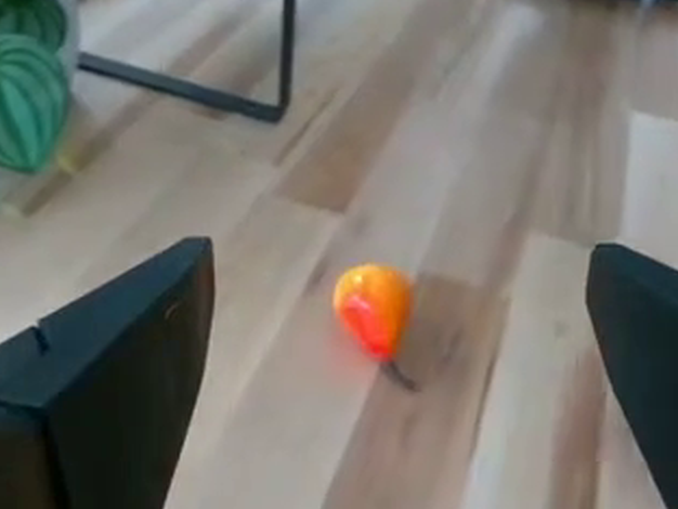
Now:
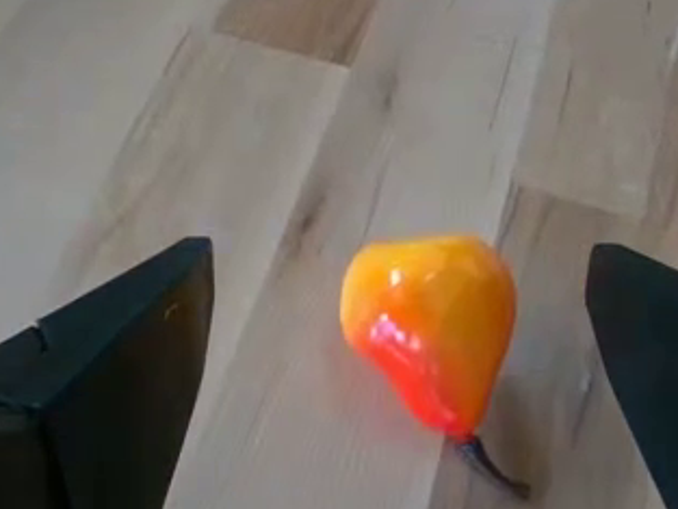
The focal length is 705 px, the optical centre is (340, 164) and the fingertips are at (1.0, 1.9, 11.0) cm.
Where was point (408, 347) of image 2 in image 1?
[363, 308]
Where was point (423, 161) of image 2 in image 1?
[376, 257]
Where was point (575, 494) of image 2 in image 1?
[437, 390]
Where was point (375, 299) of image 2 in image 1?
[349, 290]
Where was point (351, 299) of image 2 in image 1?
[338, 293]
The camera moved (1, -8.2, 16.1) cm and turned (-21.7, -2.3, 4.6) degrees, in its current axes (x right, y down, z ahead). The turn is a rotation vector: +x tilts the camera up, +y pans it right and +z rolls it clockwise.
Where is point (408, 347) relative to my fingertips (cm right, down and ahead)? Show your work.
In image 1: (363, 308)
Lens distortion: small
Without the rotation = (363, 308) rotated by (21.7, 2.3, -4.6) degrees = (392, 34)
Parallax in y = 34 - 347 = -313 px
Pixels from centre = 34 - 164 = -130 px
Depth = (focal length * move down - pixels from centre * move ahead) / parallax = (705 * (-8.2) - (-130) * 16.1) / (-313) = (-5781 - (-2093)) / (-313) = -3688 / (-313) = 11.8 cm
Right of the camera = (x - centre x) * depth / focal length = (408 - 340) * 11.8 / 705 = 1.1 cm
Down from the camera = (y - centre y) * depth / focal length = (347 - 164) * 11.8 / 705 = 3.1 cm
From the fingertips = (right, down, depth) - fingertips = (1.1, 3.1, 11.8) - (1.0, 1.9, 11.0) = (0.1, 1.2, 0.8) cm
Between the fingers? maybe
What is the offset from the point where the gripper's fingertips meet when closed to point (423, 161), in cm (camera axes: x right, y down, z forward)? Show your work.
In image 1: (376, 257)
Lens distortion: small
Without the rotation = (376, 257) rotated by (21.7, 2.3, -4.6) degrees = (402, -19)
Parallax in y = -19 - 161 = -180 px
Pixels from centre = -19 - 164 = -183 px
Depth = (focal length * move down - pixels from centre * move ahead) / parallax = (705 * (-8.2) - (-183) * 16.1) / (-180) = (-5781 - (-2946.3)) / (-180) = -2834.7 / (-180) = 15.7 cm
Right of the camera = (x - centre x) * depth / focal length = (423 - 340) * 15.7 / 705 = 1.8 cm
Down from the camera = (y - centre y) * depth / focal length = (161 - 164) * 15.7 / 705 = -0.1 cm
From the fingertips = (right, down, depth) - fingertips = (1.8, -0.1, 15.7) - (1.0, 1.9, 11.0) = (0.8, -2.0, 4.7) cm
Between the fingers? no
